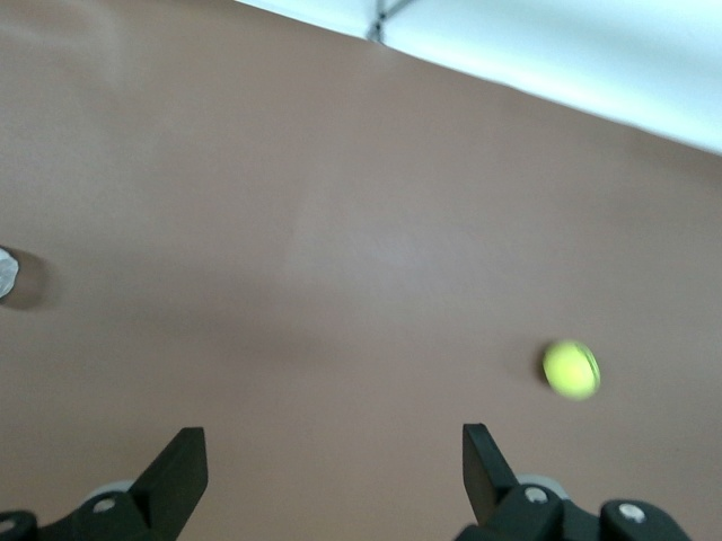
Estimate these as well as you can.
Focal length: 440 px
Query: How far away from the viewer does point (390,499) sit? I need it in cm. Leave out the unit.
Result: 60.8
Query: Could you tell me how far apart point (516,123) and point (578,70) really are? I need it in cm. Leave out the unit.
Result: 9.9
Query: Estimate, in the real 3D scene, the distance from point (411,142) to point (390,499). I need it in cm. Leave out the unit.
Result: 49.9
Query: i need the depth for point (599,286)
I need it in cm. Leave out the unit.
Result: 62.1
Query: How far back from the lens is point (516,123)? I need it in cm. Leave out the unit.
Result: 60.9
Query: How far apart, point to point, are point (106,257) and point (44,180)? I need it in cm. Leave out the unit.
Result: 12.8
